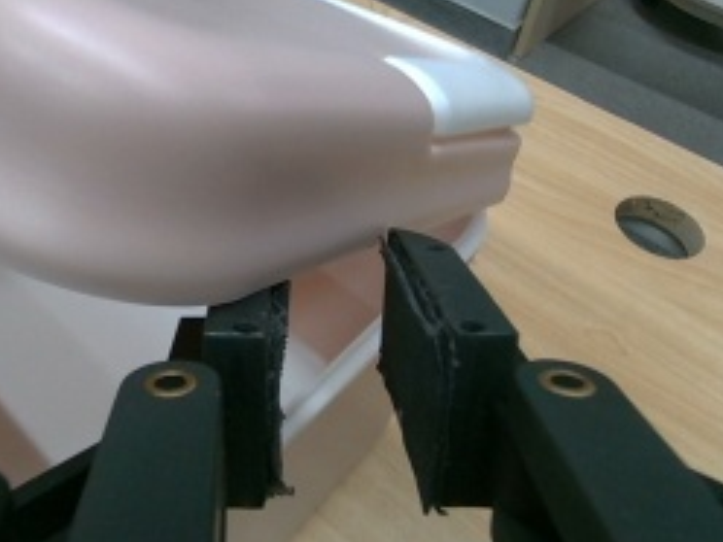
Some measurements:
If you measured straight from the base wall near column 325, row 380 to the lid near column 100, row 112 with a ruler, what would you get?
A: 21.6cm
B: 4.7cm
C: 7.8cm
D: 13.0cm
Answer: C
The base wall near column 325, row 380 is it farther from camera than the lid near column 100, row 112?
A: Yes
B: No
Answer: A
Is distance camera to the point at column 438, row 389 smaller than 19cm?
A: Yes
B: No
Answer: A
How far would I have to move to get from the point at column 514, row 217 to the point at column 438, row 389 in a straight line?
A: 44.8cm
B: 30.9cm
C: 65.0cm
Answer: B
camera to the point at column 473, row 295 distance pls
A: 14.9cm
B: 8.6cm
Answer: B
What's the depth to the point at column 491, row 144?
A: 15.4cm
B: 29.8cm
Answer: A
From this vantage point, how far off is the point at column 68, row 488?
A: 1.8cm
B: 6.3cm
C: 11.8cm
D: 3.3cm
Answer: B
